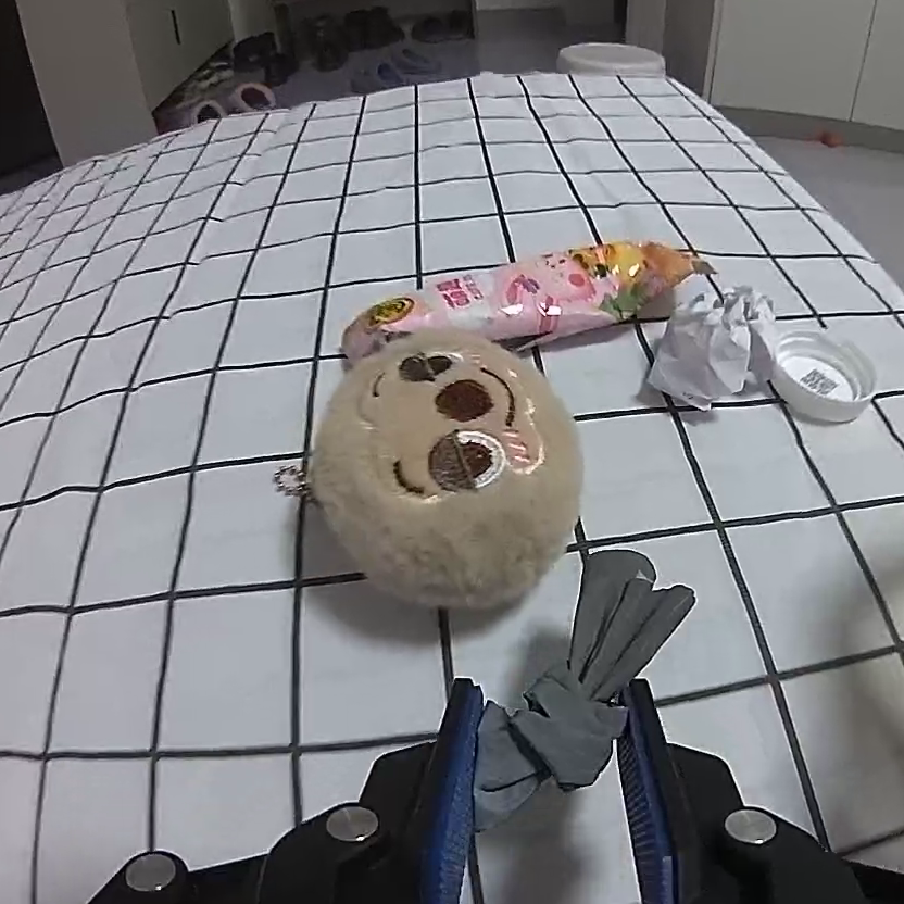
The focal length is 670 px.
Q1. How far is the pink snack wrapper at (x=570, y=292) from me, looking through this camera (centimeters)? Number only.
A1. 22

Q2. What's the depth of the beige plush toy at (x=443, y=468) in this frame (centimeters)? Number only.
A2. 14

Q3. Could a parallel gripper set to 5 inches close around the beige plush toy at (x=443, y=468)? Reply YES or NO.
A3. YES.

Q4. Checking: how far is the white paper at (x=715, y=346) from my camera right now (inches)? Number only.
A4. 8

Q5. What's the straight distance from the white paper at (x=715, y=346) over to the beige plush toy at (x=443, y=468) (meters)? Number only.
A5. 0.10

